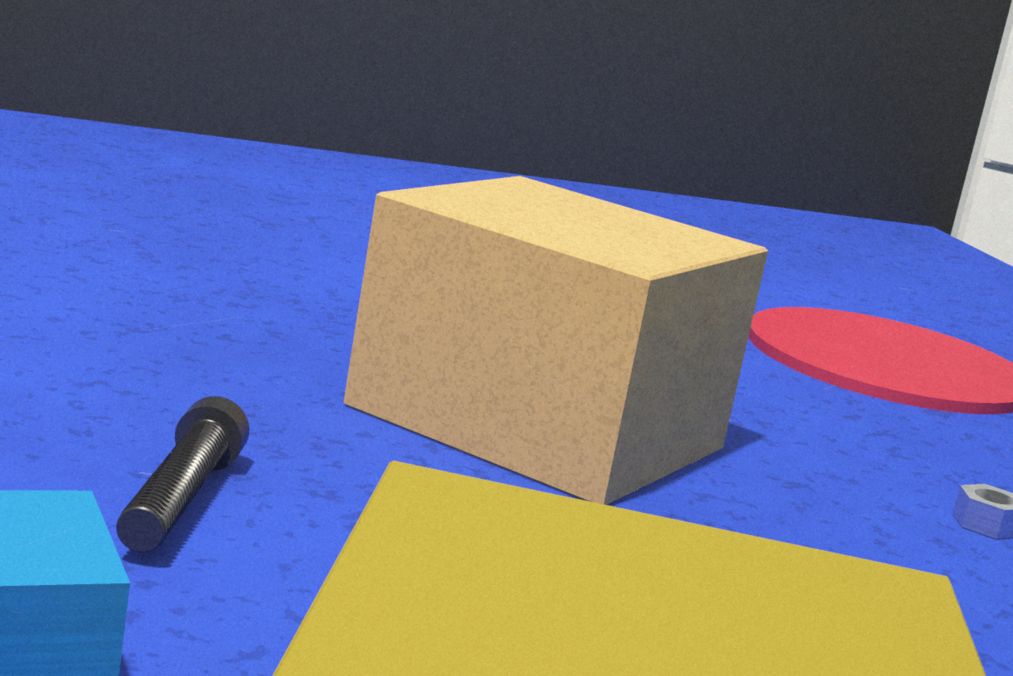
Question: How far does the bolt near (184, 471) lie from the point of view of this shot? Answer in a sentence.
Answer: The camera is 0.333 meters from the bolt near (184, 471).

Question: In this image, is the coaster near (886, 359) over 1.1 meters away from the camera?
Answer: no

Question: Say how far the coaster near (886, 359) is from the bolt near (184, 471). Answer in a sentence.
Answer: It comes to 0.302 meters.

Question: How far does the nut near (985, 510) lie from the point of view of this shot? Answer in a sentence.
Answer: The nut near (985, 510) sits about 0.415 meters away.

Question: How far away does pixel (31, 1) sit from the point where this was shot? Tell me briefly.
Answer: Close to 0.715 meters.

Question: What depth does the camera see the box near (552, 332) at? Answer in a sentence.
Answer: The camera is 0.387 meters from the box near (552, 332).

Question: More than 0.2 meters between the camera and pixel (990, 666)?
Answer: yes

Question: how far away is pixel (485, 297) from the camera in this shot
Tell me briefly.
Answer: 0.395 meters.

